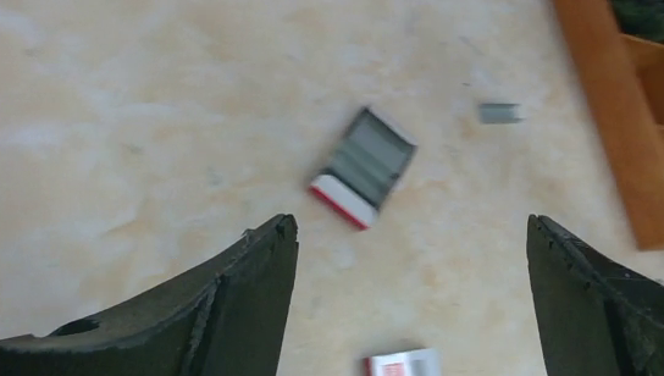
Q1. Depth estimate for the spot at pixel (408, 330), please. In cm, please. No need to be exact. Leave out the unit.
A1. 28

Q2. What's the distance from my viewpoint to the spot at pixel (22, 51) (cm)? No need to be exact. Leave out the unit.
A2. 26

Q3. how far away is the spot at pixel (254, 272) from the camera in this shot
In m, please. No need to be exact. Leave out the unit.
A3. 0.11

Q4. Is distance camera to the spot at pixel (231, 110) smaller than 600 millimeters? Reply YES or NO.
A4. YES

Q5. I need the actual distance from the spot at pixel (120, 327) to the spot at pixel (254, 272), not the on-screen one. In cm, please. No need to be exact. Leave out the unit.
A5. 4

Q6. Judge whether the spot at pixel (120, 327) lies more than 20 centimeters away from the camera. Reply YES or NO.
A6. NO

